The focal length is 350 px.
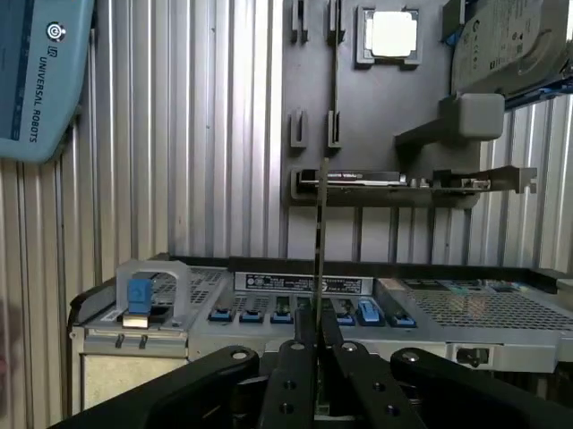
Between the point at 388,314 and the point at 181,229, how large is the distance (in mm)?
227

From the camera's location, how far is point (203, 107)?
1.194 feet

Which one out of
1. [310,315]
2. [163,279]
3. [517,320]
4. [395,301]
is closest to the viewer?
[310,315]

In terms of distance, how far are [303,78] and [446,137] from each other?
165 millimetres

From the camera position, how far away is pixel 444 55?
1.166 feet

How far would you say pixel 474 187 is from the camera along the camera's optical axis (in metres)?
0.292

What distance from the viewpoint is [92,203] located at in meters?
0.369

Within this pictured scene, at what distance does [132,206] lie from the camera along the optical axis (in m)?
0.370

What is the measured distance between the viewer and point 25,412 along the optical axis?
1.260ft

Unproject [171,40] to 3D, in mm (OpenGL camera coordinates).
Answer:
(-118, 184, -360)

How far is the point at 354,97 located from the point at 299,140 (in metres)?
0.072

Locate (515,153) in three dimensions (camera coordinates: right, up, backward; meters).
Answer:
(0.248, 0.071, -0.377)

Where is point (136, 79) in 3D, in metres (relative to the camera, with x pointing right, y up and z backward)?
(-0.154, 0.144, -0.361)

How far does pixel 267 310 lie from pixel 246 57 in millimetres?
258

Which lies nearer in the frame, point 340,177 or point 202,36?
point 340,177

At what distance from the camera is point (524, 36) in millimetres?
252

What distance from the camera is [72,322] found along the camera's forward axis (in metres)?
0.211

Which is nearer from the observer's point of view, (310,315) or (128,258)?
(310,315)

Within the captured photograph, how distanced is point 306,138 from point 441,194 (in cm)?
15.1

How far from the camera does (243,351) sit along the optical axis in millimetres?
105

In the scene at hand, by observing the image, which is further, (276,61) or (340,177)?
(276,61)

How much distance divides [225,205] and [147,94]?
0.140m

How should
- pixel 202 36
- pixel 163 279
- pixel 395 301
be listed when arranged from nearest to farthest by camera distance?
pixel 395 301
pixel 163 279
pixel 202 36
